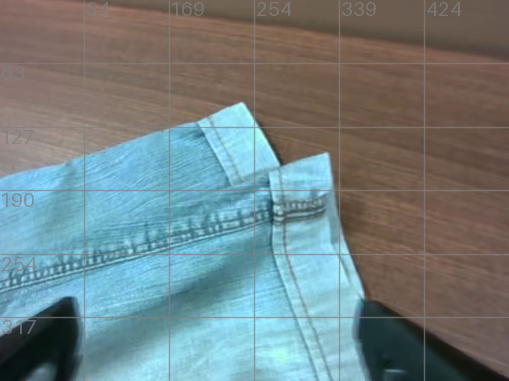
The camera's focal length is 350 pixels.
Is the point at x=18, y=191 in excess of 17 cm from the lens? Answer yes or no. yes
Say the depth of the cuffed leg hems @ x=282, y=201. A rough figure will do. ~22 cm
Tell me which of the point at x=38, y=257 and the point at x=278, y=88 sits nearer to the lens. the point at x=38, y=257
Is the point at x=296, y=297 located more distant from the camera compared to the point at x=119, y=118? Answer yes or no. no
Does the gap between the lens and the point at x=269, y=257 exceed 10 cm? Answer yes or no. yes
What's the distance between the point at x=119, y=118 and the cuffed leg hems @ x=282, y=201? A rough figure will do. ~15 cm
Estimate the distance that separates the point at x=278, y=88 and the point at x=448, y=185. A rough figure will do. ~13 cm
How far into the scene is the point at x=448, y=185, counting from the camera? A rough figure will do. ~22 cm
